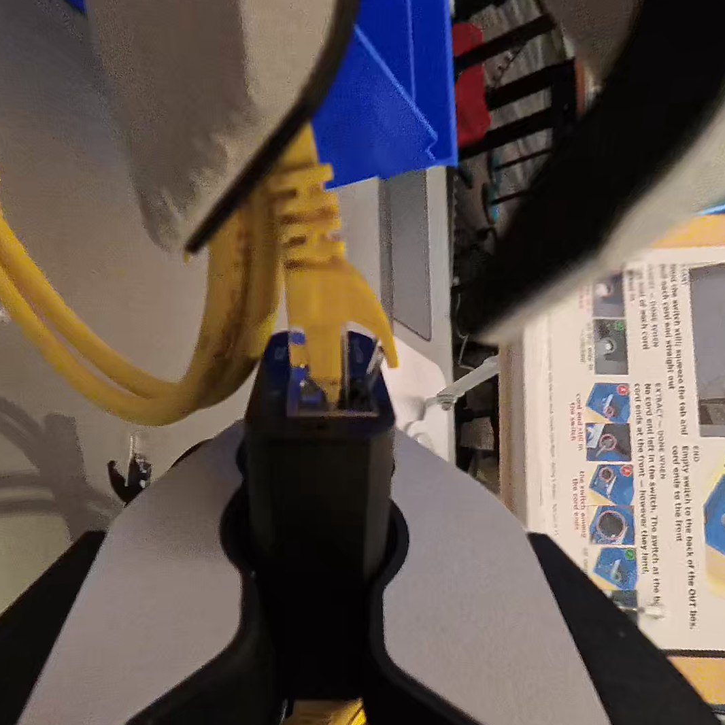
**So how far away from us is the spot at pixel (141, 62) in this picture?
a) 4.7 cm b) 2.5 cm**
a

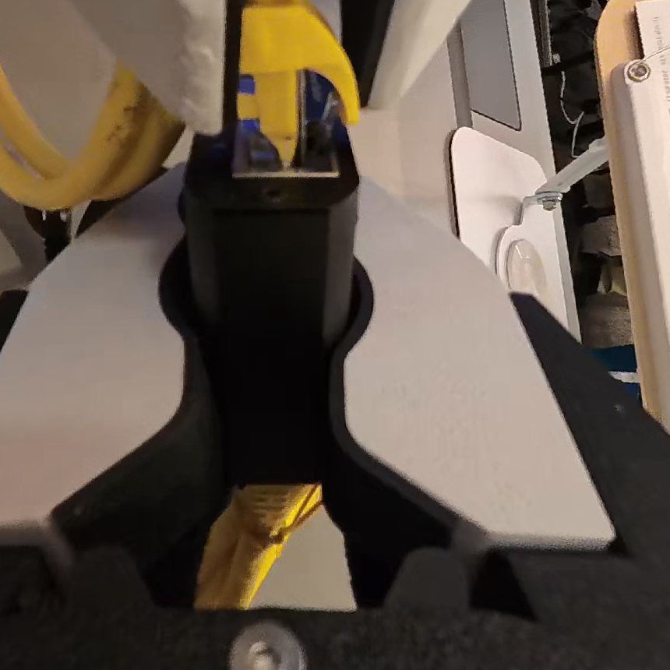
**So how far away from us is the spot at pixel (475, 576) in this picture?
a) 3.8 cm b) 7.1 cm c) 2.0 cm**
b

